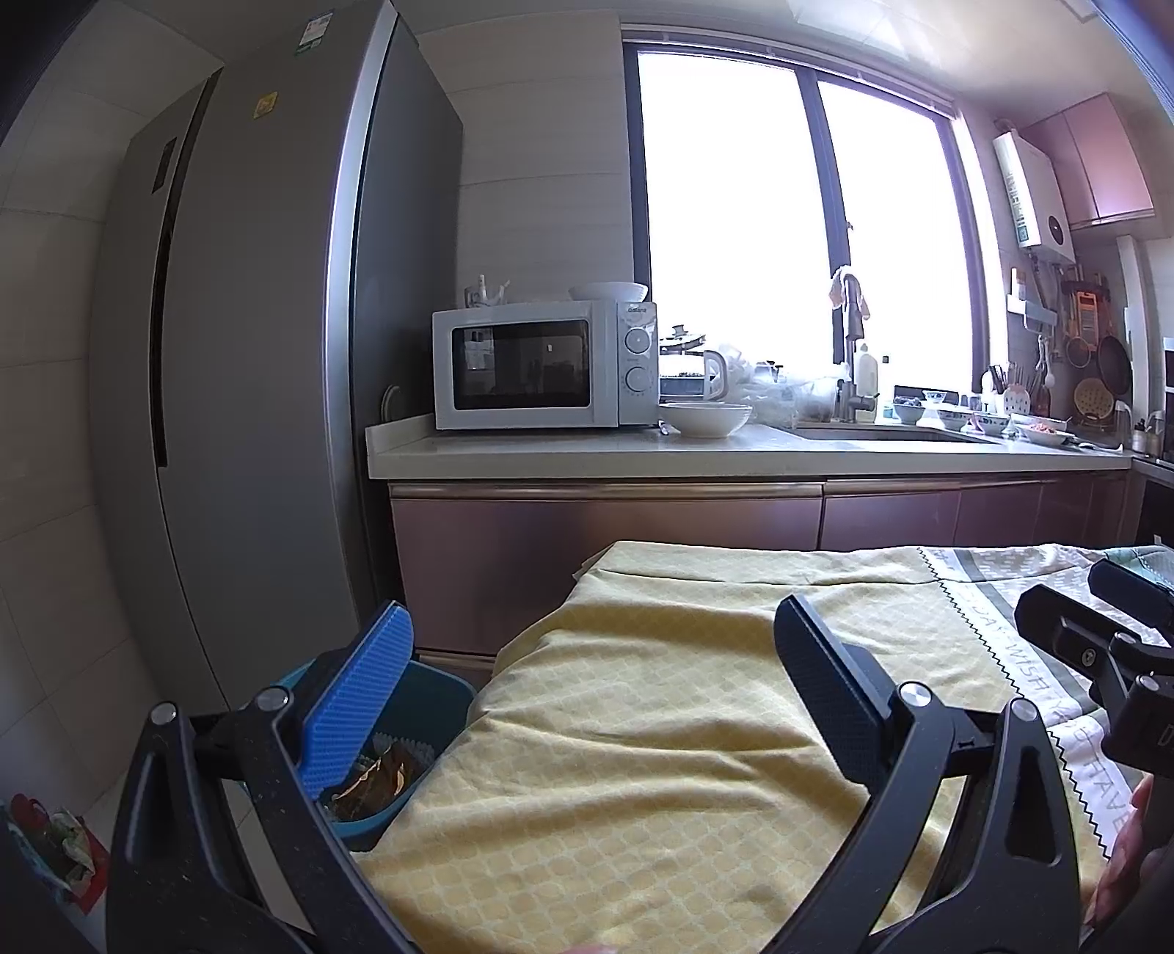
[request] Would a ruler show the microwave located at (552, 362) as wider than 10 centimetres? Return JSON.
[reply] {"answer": true}
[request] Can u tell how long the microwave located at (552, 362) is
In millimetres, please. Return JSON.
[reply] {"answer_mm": 452}
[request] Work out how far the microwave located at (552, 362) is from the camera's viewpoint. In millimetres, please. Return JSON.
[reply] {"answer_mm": 850}
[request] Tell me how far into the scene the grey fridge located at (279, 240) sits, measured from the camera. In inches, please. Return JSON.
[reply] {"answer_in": 20.9}
